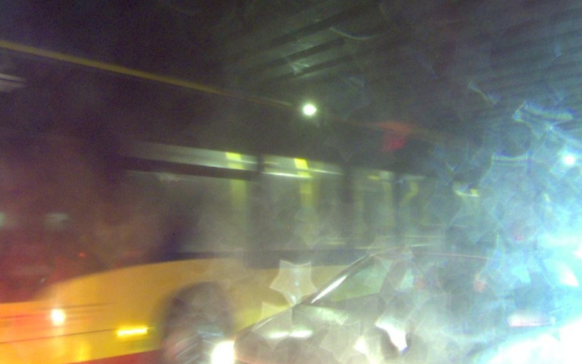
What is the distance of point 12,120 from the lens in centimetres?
432

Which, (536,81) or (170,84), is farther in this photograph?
(536,81)

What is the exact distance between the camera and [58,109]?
4571mm

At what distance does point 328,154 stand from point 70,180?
121 inches

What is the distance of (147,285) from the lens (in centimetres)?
510

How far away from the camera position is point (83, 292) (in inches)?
181

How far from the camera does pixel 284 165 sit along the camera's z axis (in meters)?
7.92

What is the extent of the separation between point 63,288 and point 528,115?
19772 mm

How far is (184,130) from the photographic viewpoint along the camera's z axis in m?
5.56

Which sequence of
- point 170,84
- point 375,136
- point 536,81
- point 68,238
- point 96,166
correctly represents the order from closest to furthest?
1. point 68,238
2. point 96,166
3. point 170,84
4. point 375,136
5. point 536,81

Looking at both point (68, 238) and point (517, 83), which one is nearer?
point (68, 238)

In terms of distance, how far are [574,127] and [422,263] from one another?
2169 centimetres

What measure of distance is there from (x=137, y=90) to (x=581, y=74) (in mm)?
13592

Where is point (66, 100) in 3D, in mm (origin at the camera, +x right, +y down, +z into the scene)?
(-1732, -604, 4650)

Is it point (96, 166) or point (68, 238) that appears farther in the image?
point (96, 166)

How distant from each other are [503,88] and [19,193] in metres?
15.1

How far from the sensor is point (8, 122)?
14.2ft

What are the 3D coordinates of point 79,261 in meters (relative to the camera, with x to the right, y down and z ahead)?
(-1.65, 0.59, 4.63)

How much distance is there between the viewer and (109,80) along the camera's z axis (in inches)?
193

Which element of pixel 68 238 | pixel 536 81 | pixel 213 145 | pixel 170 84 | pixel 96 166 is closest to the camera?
pixel 68 238

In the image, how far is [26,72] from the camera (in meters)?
4.37

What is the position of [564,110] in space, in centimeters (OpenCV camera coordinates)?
(856, -212, 2091)

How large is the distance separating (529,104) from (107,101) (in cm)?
1716
